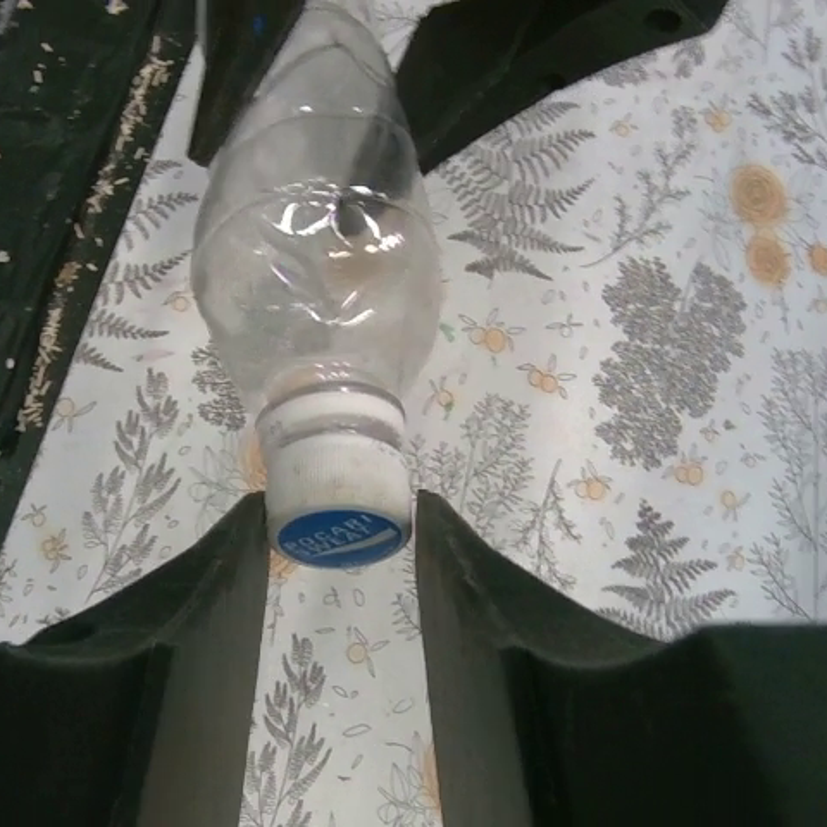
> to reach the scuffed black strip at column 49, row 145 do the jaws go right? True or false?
false
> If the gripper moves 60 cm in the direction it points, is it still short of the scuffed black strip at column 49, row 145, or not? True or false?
false
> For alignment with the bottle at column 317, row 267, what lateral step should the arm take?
left: 0.6 cm
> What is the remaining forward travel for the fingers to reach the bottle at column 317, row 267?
3.4 cm
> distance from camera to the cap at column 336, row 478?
12.5 cm
